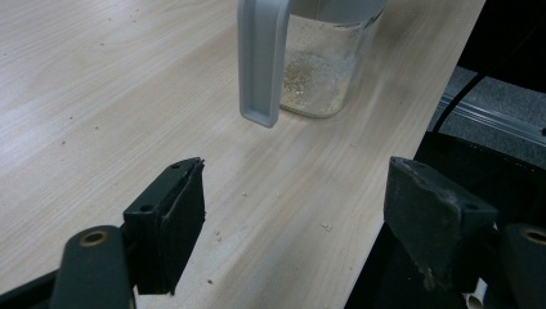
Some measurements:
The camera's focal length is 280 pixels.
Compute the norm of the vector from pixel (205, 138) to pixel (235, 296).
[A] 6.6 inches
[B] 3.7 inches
[B]

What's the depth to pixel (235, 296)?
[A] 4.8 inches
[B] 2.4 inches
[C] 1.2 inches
[A]

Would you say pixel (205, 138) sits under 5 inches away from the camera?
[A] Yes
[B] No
[B]

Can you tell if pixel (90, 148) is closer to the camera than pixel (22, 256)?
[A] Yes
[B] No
[B]

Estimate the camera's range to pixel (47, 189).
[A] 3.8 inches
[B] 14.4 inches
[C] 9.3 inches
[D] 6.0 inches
[D]

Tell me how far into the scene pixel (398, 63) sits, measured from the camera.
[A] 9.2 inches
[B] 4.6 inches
[A]

